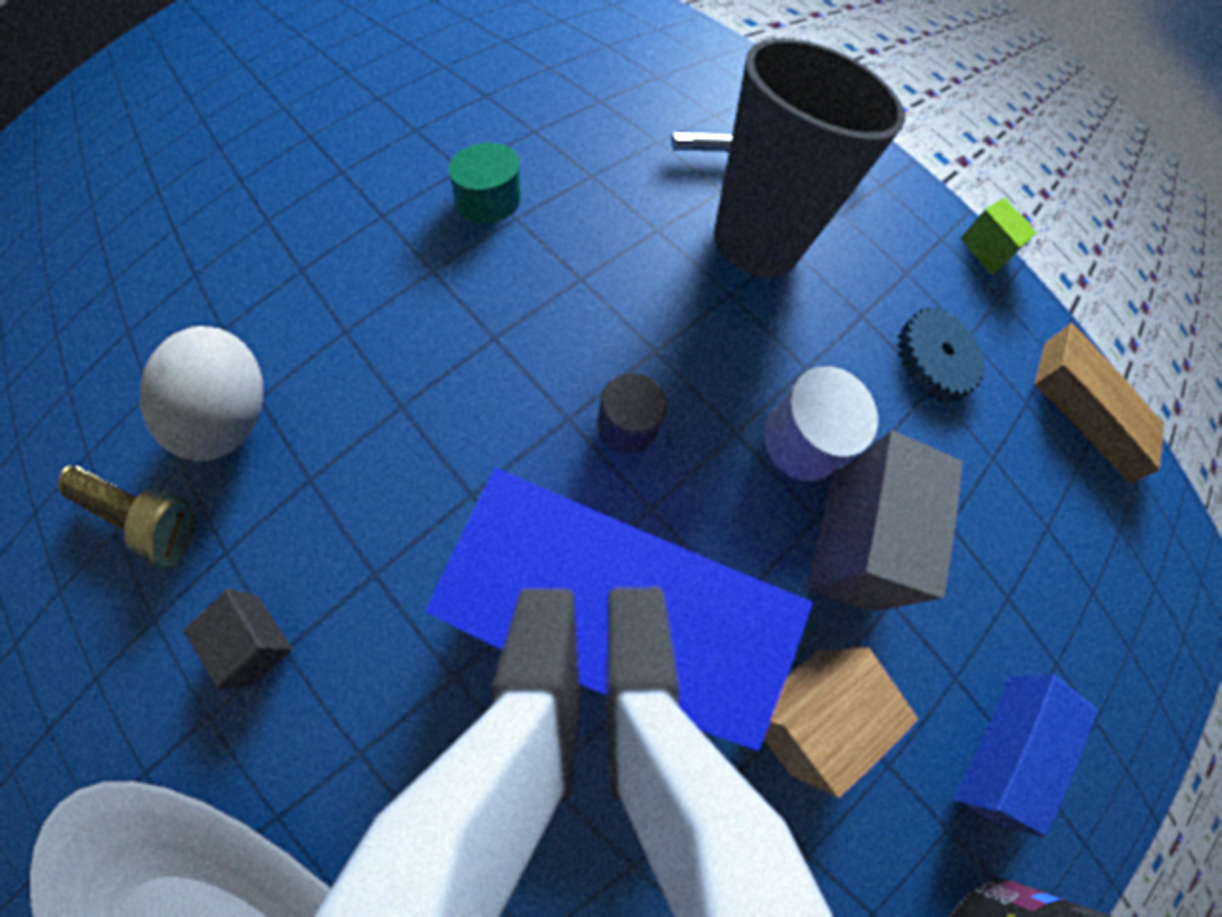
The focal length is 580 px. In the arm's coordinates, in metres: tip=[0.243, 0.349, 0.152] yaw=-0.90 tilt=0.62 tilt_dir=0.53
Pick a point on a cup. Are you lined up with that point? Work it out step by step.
Cup: pixel (799, 151)
Where the gripper would land if lowered straight down: (582, 645)
Offset right in the image ≈ 0.076 m
Offset up in the image ≈ 0.160 m
Image right, in the arm's axes = (cos(yaw), sin(yaw)) = (cos(-0.90), sin(-0.90)) = (0.622, -0.783)
Image up, in the arm's axes = (-sin(yaw), cos(yaw)) = (0.783, 0.622)
Move = offset right · image right + offset up · image up = 0.076 · (0.622, -0.783) + 0.160 · (0.783, 0.622) = (0.173, 0.040) m
Target = tip + move = (0.243, 0.349) + (0.173, 0.040) = (0.416, 0.389) m
Length of the move = √(0.173² + 0.040²) = 0.178 m
Lined up (within 0.02 m)? 0.178 ≥ 0.02, so no
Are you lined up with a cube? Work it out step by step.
Cube: pixel (237, 640)
Where the gripper would land if lowered straight down: (582, 645)
Offset right in the image ≈ -0.120 m
Offset up in the image ≈ -0.005 m
Image right, in the arm's axes = (cos(yaw), sin(yaw)) = (cos(-0.90), sin(-0.90)) = (0.622, -0.783)
Image up, in the arm's axes = (-sin(yaw), cos(yaw)) = (0.783, 0.622)
Move = offset right · image right + offset up · image up = -0.120 · (0.622, -0.783) + (-0.005) · (0.783, 0.622) = (-0.079, 0.091) m
Target = tip + move = (0.243, 0.349) + (-0.079, 0.091) = (0.164, 0.440) m
Length of the move = √((-0.079)² + 0.091²) = 0.121 m
Lined up (within 0.02 m)? 0.121 ≥ 0.02, so no
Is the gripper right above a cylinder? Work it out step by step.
Cylinder: pixel (631, 413)
Where the gripper would land if lowered straight down: (582, 645)
Offset right in the image ≈ 0.019 m
Offset up in the image ≈ 0.082 m
Image right, in the arm's axes = (cos(yaw), sin(yaw)) = (cos(-0.90), sin(-0.90)) = (0.622, -0.783)
Image up, in the arm's axes = (-sin(yaw), cos(yaw)) = (0.783, 0.622)
Move = offset right · image right + offset up · image up = 0.019 · (0.622, -0.783) + 0.082 · (0.783, 0.622) = (0.076, 0.036) m
Target = tip + move = (0.243, 0.349) + (0.076, 0.036) = (0.319, 0.385) m
Length of the move = √(0.076² + 0.036²) = 0.084 m
Lined up (within 0.02 m)? 0.084 ≥ 0.02, so no
